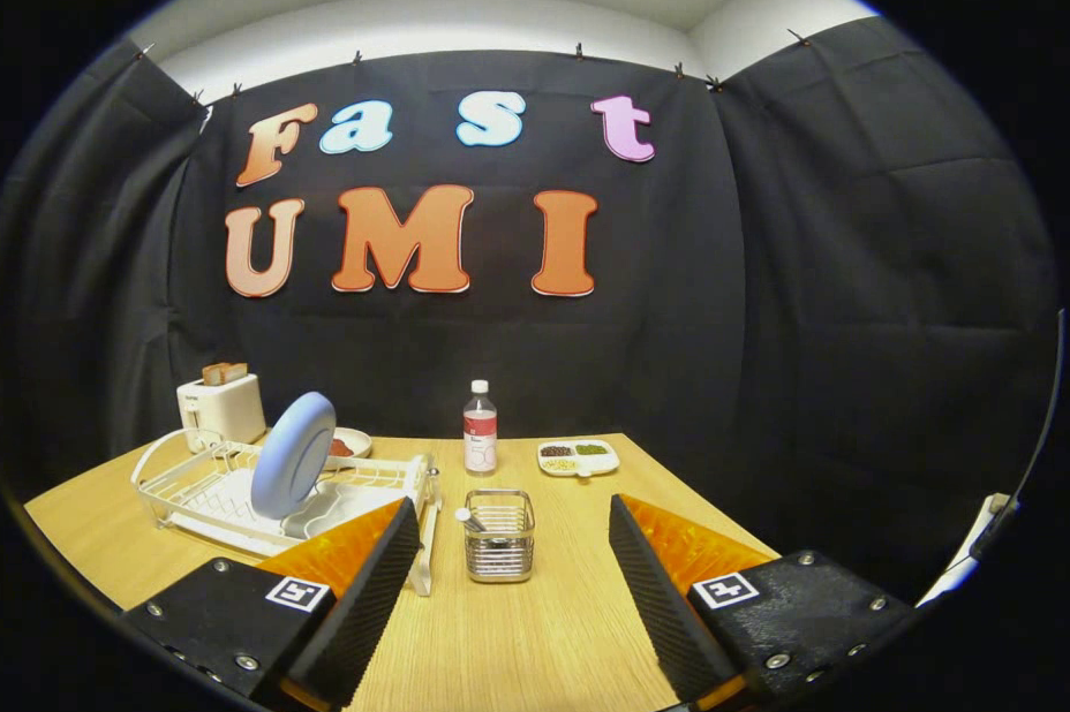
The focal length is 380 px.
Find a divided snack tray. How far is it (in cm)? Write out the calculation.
Pixel: (578, 456)
Edges: (537, 458), (617, 458)
Span in the image = 617 - 537 = 80 px
True span ≈ 15.1 cm
Depth = focal length * true span / span in the image = 380 * 15.1 / 80 = 71.7 cm
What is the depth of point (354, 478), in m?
0.566
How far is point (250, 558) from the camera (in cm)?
29.4
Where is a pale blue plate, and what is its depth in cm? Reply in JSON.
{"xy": [293, 454], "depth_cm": 34.0}
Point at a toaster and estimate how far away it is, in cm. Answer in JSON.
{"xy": [220, 406], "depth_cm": 56.6}
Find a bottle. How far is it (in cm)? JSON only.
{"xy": [479, 428], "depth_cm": 62.3}
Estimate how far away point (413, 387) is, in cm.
89.9
